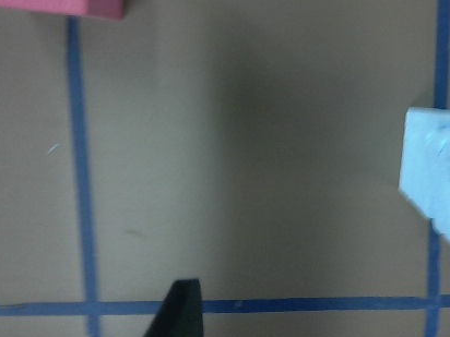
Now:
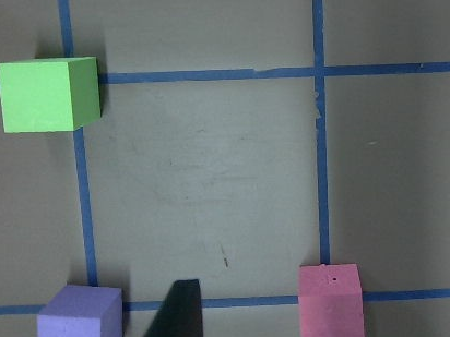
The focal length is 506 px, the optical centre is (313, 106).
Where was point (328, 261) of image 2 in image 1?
out of view
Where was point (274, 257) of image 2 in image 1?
out of view
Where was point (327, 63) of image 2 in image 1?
[98, 302]
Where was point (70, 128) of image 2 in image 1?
out of view
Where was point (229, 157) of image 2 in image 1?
out of view
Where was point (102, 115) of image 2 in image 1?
out of view
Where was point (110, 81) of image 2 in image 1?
out of view
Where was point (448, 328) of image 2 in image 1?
out of view
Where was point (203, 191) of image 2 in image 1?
out of view
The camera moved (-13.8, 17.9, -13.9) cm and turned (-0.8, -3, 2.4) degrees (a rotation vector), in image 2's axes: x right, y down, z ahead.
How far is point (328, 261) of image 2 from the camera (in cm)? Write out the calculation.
Match in image 1: out of view, so can't triangulate
Estimated depth ≈ 52.8 cm
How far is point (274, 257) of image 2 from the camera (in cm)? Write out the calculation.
Match in image 1: out of view, so can't triangulate
Estimated depth ≈ 52.6 cm
